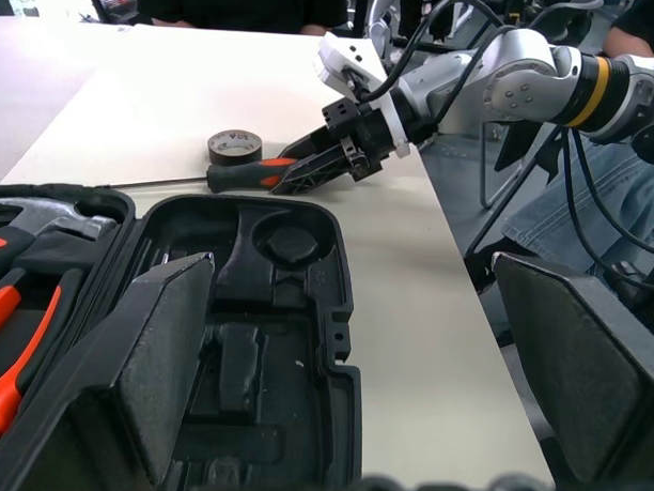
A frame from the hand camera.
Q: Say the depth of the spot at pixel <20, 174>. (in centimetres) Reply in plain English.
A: From the lens, the spot at pixel <20, 174> is about 33.4 cm away.
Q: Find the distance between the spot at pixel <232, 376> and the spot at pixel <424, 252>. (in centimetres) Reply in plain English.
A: The Euclidean distance from the spot at pixel <232, 376> to the spot at pixel <424, 252> measures 18.2 cm.
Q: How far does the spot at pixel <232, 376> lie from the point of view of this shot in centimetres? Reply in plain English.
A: The spot at pixel <232, 376> is at a depth of 21.7 cm.
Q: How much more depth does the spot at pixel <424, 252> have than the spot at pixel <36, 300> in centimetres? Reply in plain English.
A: The depth gap between the spot at pixel <36, 300> and the farther spot at pixel <424, 252> is 8.7 cm.
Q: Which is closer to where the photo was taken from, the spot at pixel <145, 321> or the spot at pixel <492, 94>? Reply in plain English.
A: Looking at the spot at pixel <145, 321> and the spot at pixel <492, 94>, what sits nearer the lens is the spot at pixel <145, 321>.
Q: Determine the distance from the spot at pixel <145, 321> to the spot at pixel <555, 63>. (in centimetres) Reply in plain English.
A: The estimated distance from the spot at pixel <555, 63> to the spot at pixel <145, 321> is 33.6 cm.
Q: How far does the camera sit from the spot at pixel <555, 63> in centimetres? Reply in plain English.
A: Relative to the camera, the spot at pixel <555, 63> sits at a depth of 30.2 cm.
